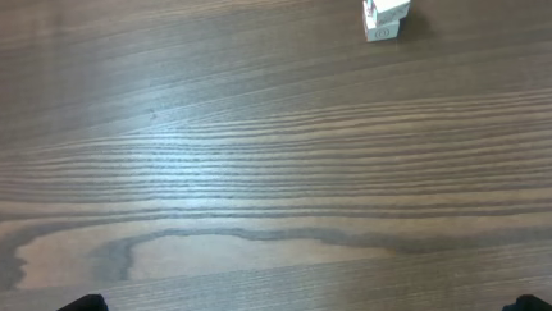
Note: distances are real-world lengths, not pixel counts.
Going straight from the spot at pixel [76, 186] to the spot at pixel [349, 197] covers 28.8 cm.
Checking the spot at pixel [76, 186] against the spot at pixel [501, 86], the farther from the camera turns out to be the spot at pixel [76, 186].
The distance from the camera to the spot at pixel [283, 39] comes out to 43.8 cm.
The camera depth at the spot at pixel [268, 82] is 43.3 cm.
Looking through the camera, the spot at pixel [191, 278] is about 41.8 cm away.
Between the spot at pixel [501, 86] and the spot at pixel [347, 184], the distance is 17.7 cm.
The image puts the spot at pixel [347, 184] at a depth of 40.1 cm.
